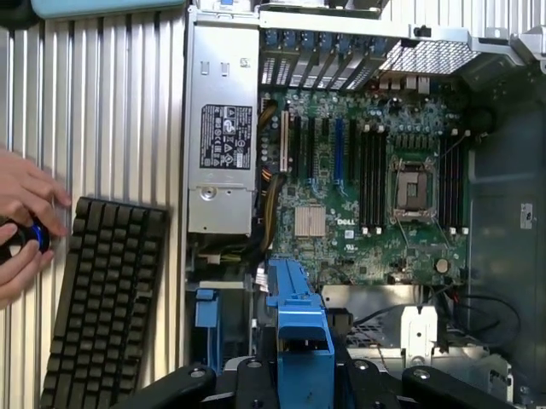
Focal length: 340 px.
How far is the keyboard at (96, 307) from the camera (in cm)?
46.4
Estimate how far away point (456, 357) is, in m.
0.426
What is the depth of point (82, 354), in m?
0.451
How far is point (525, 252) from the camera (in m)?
0.409
